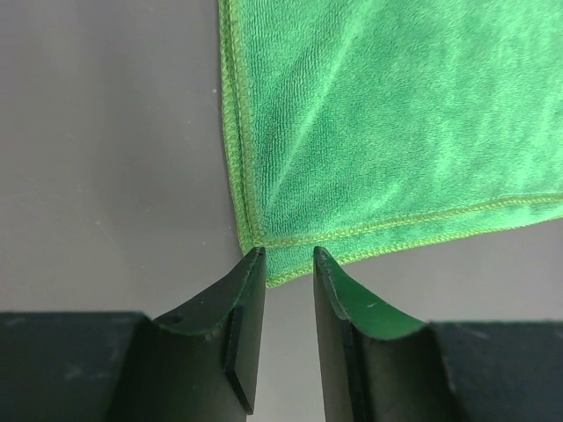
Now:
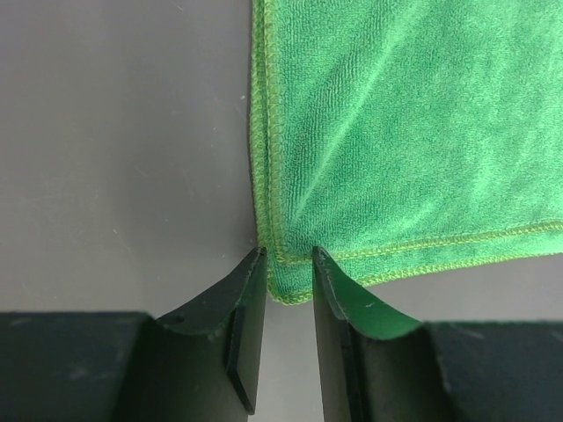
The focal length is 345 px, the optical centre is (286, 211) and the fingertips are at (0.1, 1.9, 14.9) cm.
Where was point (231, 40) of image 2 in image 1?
[200, 37]
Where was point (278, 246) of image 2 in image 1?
[255, 230]
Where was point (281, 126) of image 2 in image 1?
[251, 116]
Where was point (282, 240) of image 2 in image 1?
[259, 224]
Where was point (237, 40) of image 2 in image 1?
[205, 37]
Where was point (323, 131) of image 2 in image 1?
[290, 120]
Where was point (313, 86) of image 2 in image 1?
[279, 78]
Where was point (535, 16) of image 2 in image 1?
[482, 6]
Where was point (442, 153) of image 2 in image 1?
[404, 137]
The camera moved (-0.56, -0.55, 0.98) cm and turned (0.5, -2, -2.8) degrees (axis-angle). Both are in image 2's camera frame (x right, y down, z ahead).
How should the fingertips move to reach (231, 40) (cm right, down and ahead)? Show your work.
In image 1: (200, 37)
Lens distortion: small
Without the rotation = (200, 37) rotated by (-0.5, 2, 2.8) degrees = (221, 38)
Disparity in x = 221 - 231 = -10 px
Pixels from centre = 221 - 286 = -65 px
Depth = (focal length * move right - pixels from centre * move ahead) / disparity = (345 * (-0.56) - (-65) * 0.98) / (-10) = (-193.2 - (-63.7)) / (-10) = -129.5 / (-10) = 12.9 cm
Right of the camera = (x - centre x) * depth / focal length = (231 - 286) * 12.9 / 345 = -2.1 cm
Down from the camera = (y - centre y) * depth / focal length = (40 - 211) * 12.9 / 345 = -6.4 cm
From the fingertips = (right, down, depth) - fingertips = (-2.1, -6.4, 12.9) - (0.1, 1.9, 14.9) = (-2.2, -8.3, -2.0) cm
Would the fingertips close on that exact spot? no
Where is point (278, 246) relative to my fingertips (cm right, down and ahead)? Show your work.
In image 1: (255, 230)
Lens distortion: small
Without the rotation = (255, 230) rotated by (-0.5, 2, 2.8) degrees = (266, 232)
Disparity in y = 232 - 246 = -14 px
Pixels from centre = 232 - 211 = 21 px
Depth = (focal length * move down - pixels from centre * move ahead) / disparity = (345 * (-0.55) - 21 * 0.98) / (-14) = (-189.75 - 20.58) / (-14) = -210.33 / (-14) = 15.0 cm
Right of the camera = (x - centre x) * depth / focal length = (278 - 286) * 15.0 / 345 = -0.3 cm
Down from the camera = (y - centre y) * depth / focal length = (246 - 211) * 15.0 / 345 = 1.5 cm
From the fingertips = (right, down, depth) - fingertips = (-0.3, 1.5, 15.0) - (0.1, 1.9, 14.9) = (-0.4, -0.4, 0.1) cm
Would the fingertips close on that exact spot? yes
